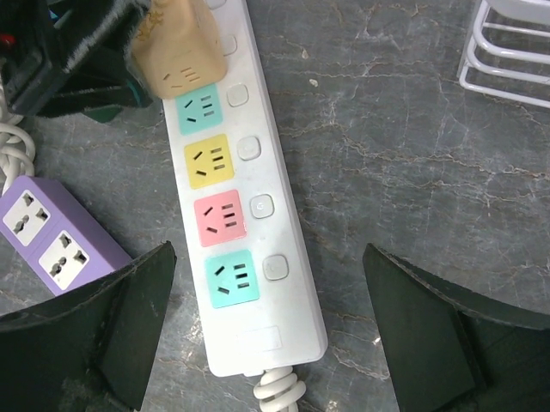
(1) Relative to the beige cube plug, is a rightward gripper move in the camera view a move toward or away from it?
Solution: away from
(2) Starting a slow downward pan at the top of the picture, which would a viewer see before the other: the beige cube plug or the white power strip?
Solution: the beige cube plug
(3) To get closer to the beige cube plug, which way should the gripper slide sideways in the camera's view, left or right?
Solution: left
